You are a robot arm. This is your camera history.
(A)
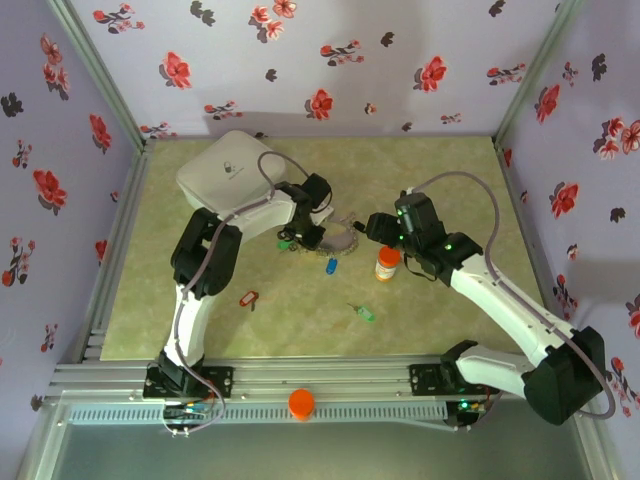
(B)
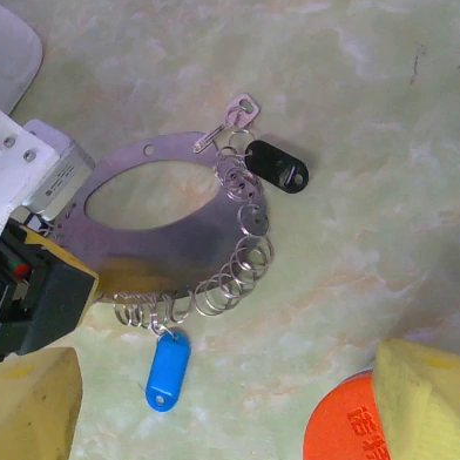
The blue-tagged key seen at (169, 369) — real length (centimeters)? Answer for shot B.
5.0
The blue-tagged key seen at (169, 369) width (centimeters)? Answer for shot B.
2.1
